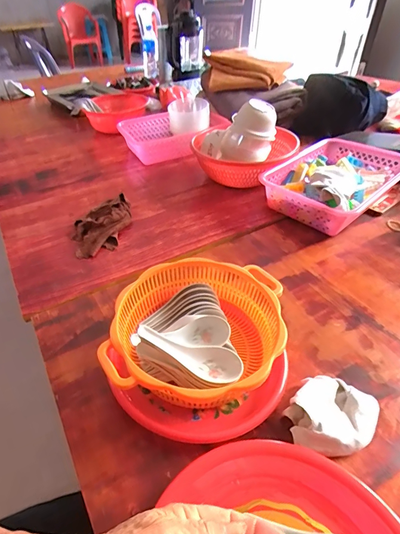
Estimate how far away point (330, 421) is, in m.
0.37
